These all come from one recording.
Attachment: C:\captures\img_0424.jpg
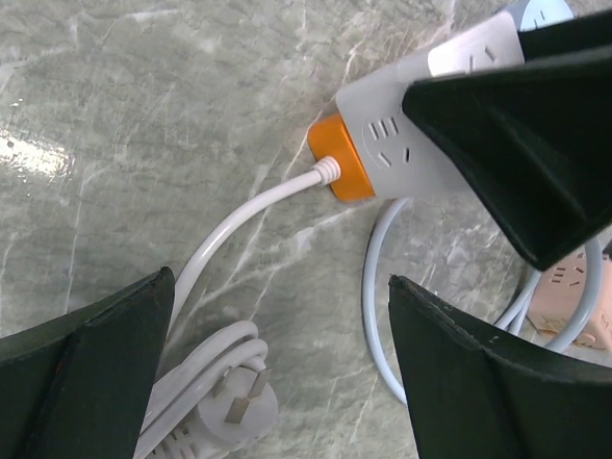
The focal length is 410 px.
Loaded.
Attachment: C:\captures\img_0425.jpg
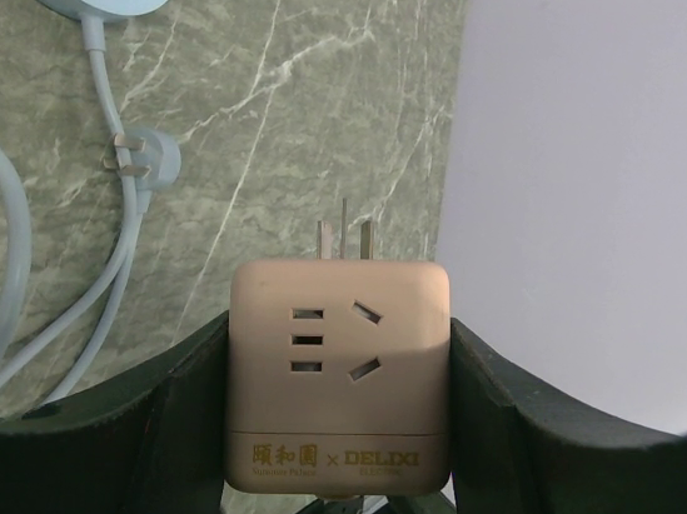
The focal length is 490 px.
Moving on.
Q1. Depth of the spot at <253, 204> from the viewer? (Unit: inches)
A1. 16 inches.

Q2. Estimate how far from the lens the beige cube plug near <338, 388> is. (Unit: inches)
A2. 5 inches.

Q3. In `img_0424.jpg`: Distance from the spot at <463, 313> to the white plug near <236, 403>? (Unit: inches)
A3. 4 inches.

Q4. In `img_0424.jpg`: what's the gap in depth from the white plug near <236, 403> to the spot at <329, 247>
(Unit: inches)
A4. 3 inches.

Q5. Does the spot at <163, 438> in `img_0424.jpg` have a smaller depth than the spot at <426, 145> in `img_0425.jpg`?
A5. Yep.

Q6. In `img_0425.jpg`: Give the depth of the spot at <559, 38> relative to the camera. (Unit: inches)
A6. 26 inches.

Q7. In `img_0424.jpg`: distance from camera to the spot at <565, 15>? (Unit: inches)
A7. 13 inches.

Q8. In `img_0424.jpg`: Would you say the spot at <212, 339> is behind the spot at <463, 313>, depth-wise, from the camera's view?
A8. Yep.

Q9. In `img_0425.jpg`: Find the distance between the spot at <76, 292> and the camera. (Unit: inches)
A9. 12 inches.

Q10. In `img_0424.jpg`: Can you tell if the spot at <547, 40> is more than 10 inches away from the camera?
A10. Nope.

